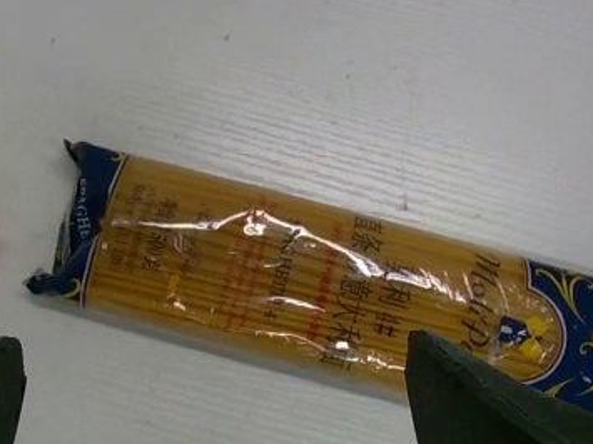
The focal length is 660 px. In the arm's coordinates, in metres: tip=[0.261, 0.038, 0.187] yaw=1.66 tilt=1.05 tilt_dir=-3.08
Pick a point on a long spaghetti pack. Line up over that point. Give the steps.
Long spaghetti pack: at (261, 272)
Where the gripper would land: (212, 363)
Gap right in the picture ~ 0.023 m
Gap up in the picture ~ 0.039 m
Picture right, in the arm's axes = (cos(yaw), sin(yaw)) = (cos(1.66), sin(1.66)) = (-0.089, 0.996)
Picture up, in the arm's axes = (-sin(yaw), cos(yaw)) = (-0.996, -0.089)
Move = gap right * picture right + gap up * picture up = 0.023 * (-0.089, 0.996) + 0.039 * (-0.996, -0.089) = (-0.041, 0.019) m
Target = tip + move = (0.261, 0.038) + (-0.041, 0.019) = (0.220, 0.057) m
Distance to move = sqrt((-0.041)**2 + 0.019**2) = 0.045 m
Lined up already (within 0.02 m)? 0.045 >= 0.02, so no
